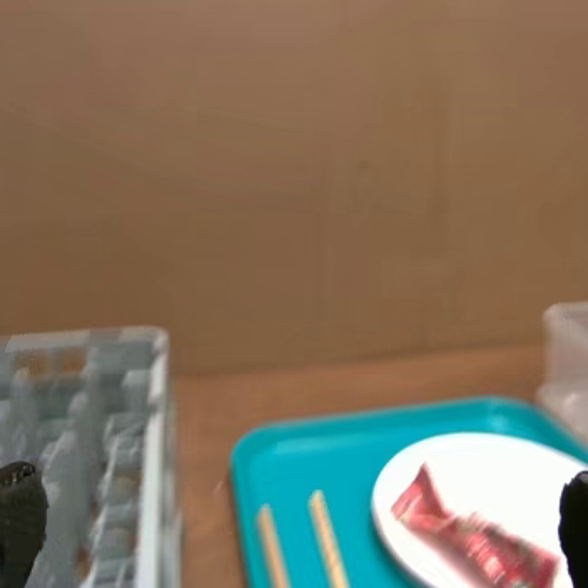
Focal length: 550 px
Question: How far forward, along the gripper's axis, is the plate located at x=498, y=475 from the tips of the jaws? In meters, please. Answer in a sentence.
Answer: To be level with the plate located at x=498, y=475, the gripper must still advance 0.268 meters.

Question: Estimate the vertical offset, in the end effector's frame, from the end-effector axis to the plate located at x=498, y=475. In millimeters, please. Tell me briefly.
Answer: Shift 253 millimeters down.

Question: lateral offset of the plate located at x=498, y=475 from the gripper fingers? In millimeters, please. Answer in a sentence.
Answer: The lateral offset of the plate located at x=498, y=475 from the gripper fingertips is 159 millimeters to the right.

